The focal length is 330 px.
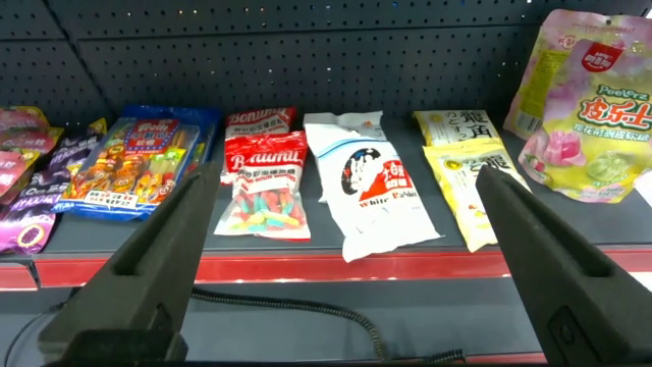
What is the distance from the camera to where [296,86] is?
0.505m

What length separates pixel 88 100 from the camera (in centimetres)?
51.4

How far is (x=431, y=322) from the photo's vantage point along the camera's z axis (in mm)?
660

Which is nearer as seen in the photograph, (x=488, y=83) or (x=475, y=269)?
(x=475, y=269)

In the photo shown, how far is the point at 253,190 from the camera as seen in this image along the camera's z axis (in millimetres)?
414

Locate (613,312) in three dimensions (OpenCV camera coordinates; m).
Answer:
(0.060, 0.025, 0.070)

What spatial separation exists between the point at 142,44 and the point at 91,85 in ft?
0.384

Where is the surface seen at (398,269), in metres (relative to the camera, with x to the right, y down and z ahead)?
(0.085, 0.092, 0.393)

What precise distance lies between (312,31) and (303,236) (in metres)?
0.274

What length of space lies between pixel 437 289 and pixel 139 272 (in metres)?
0.711

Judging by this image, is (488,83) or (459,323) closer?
(488,83)

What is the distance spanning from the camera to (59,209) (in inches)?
15.74

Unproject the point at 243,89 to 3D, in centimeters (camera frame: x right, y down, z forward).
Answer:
(-12.6, -15.6, 50.7)

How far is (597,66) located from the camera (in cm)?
37.7

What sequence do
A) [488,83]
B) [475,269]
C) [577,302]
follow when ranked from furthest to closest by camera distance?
[488,83] > [475,269] > [577,302]

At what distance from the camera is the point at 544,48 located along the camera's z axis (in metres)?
0.431

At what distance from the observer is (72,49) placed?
0.457 m

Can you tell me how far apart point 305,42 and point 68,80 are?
14.03 inches

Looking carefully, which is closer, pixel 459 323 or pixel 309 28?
pixel 309 28

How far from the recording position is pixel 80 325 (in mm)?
65

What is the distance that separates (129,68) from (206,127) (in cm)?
13.5

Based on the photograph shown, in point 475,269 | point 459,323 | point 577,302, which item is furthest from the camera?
point 459,323

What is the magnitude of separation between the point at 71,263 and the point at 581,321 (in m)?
0.472
